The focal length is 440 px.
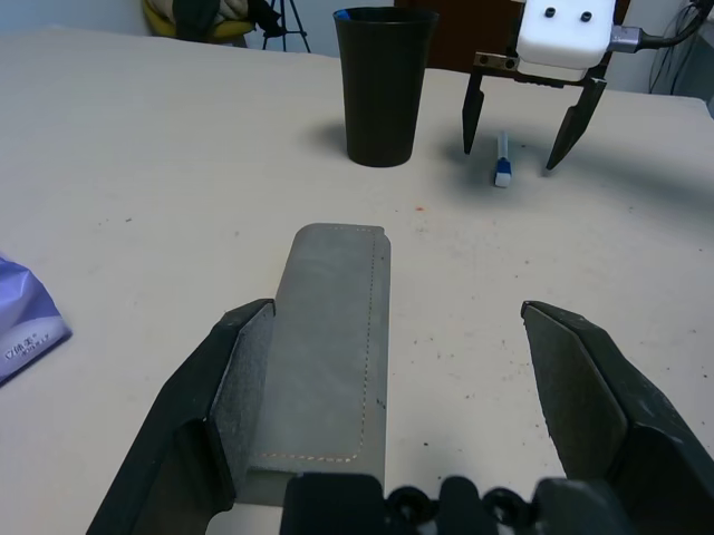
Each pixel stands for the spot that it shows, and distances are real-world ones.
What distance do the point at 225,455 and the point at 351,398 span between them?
9.0cm

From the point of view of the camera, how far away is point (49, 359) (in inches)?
8.27

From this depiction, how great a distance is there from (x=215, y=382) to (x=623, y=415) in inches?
2.84

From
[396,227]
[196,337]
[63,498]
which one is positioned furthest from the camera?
[396,227]

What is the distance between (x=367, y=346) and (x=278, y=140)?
298mm

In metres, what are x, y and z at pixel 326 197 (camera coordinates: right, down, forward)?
(-0.024, -0.054, 0.338)

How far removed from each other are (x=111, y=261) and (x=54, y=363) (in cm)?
8.3

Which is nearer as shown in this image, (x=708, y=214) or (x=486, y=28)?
(x=708, y=214)

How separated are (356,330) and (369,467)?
2.41 inches

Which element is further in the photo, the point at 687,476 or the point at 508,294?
the point at 508,294

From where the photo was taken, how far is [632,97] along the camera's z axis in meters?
0.55

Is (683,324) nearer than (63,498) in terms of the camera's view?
No

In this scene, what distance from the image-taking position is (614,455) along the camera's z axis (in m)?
0.07

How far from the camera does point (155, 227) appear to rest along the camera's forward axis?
11.93 inches

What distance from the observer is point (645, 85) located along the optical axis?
5.550 ft

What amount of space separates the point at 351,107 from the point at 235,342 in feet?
1.00

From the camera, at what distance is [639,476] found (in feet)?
0.24

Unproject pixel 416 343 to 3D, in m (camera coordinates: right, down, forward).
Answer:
(0.029, 0.038, 0.220)

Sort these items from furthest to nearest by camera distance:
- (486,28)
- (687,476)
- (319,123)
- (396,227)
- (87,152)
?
(486,28), (319,123), (87,152), (396,227), (687,476)

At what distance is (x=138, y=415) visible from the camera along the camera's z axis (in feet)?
0.61

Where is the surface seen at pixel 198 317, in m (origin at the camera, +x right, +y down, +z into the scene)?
(-0.086, 0.026, 0.234)

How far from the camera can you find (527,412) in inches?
7.42

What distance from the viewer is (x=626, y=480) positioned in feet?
0.25
